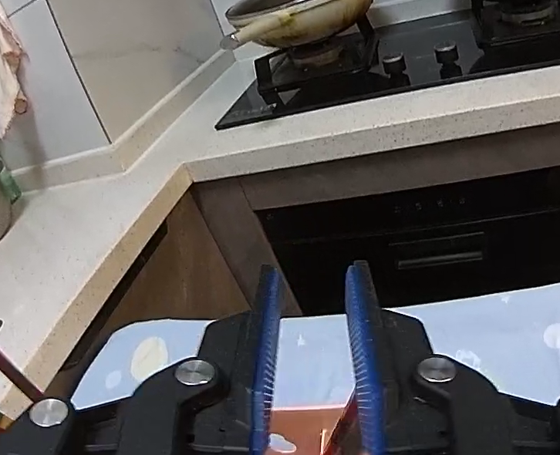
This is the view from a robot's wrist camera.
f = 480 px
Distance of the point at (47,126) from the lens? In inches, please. About 32.9 in from the camera.
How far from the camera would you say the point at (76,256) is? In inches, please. Looks like 24.8 in.
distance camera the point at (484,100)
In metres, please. The camera is 0.594 m from the point at (484,100).
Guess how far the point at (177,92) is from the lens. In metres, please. Looks like 0.996 m.
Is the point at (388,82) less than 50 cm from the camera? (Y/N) N
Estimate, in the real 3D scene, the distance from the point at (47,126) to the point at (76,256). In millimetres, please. Best guess: 350 mm.
